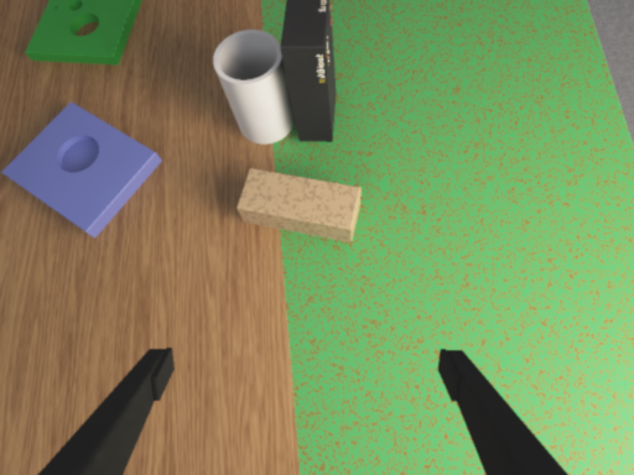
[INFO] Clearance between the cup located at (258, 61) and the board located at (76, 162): 2.8 inches
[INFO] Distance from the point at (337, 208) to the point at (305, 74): 3.7 inches
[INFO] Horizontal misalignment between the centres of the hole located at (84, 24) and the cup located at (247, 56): 8.3 inches
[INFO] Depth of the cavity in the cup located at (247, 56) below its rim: 2.7 inches
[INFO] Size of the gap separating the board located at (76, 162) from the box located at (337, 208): 3.4 inches
